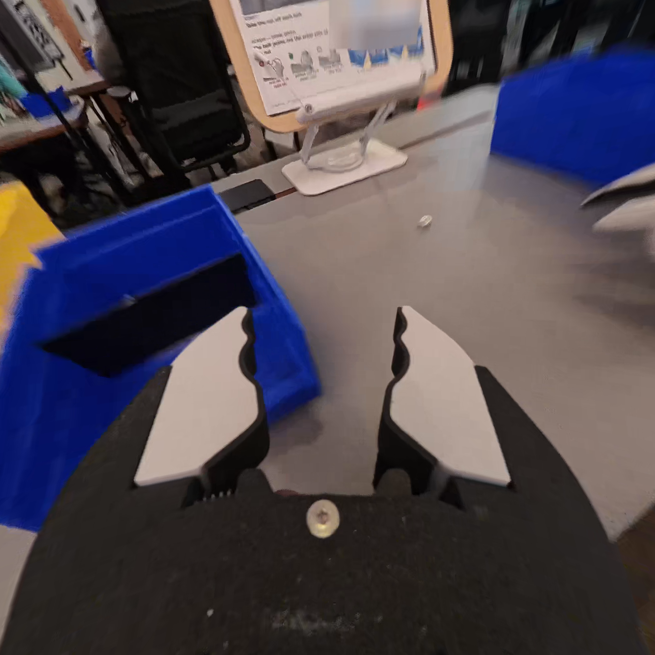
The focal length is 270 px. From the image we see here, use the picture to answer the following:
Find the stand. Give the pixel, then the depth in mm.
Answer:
[344, 166], 544 mm

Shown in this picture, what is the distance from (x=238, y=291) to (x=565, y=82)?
27.40 inches

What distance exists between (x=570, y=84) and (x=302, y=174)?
520 mm

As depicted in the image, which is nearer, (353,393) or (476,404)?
(476,404)

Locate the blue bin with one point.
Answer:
(142, 269)

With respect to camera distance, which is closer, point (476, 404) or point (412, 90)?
point (476, 404)

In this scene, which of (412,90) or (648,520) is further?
(412,90)

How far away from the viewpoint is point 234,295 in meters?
0.310

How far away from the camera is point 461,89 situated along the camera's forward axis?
2619 millimetres

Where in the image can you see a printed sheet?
(336, 53)

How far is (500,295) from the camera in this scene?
30.5 cm

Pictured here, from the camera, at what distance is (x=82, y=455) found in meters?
0.221

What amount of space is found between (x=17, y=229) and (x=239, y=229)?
36.7 cm

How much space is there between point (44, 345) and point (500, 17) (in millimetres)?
3361

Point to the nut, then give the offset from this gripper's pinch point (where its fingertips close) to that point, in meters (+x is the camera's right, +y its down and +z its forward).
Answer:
(424, 220), offset (0.144, -0.148, 0.260)

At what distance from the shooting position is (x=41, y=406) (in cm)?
21.3

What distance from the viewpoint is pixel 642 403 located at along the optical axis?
0.218 meters

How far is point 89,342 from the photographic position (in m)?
0.260

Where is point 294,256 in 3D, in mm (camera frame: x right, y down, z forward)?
(-48, -105, 404)

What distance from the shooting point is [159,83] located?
4.230ft

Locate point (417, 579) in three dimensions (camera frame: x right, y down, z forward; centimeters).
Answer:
(1.4, 3.9, 4.2)
